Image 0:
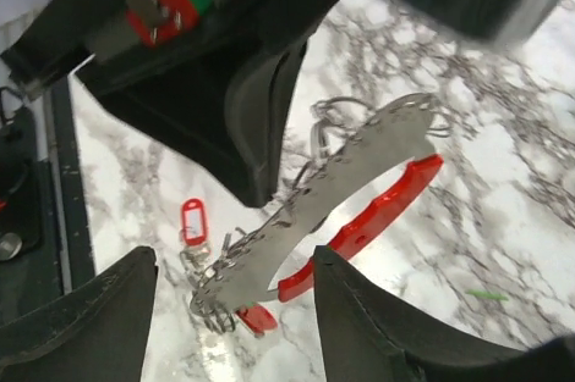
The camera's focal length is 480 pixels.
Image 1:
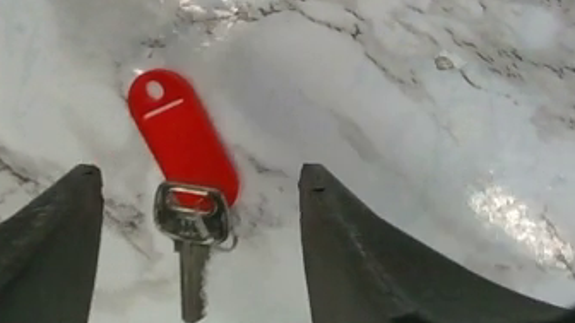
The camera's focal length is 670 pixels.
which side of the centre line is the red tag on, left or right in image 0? Left.
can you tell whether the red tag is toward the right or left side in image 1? Left.
